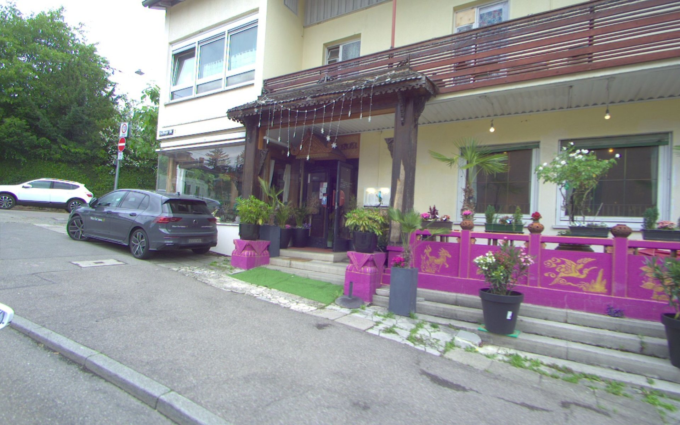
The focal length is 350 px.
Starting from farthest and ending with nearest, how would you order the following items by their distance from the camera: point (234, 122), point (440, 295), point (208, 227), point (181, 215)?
point (234, 122)
point (208, 227)
point (181, 215)
point (440, 295)

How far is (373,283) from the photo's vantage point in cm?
609

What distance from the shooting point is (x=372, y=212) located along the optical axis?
23.0ft

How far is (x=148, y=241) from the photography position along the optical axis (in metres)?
7.41

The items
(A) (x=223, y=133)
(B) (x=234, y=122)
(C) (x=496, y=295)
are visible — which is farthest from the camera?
(A) (x=223, y=133)

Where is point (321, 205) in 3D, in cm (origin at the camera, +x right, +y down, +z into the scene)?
(-58, -48, 1038)

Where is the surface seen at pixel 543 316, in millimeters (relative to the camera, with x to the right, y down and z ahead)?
(2889, 1301, 5009)

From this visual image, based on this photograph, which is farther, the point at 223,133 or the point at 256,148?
the point at 223,133

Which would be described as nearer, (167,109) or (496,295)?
(496,295)

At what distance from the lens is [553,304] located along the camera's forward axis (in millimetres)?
5081

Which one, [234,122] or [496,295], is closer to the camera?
[496,295]

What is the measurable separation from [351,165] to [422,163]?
72.8 inches

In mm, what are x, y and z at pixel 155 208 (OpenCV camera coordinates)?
(-4023, -287, 7570)

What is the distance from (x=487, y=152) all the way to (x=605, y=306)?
366 centimetres

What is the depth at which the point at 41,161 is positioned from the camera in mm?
19268

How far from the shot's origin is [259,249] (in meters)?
7.87

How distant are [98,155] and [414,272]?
69.9 ft

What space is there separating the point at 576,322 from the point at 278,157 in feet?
24.4

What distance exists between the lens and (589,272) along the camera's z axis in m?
4.96

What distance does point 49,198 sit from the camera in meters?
16.8

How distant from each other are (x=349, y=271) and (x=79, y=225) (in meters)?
7.19

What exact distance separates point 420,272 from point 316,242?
160 inches

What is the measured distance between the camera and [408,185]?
6.29m
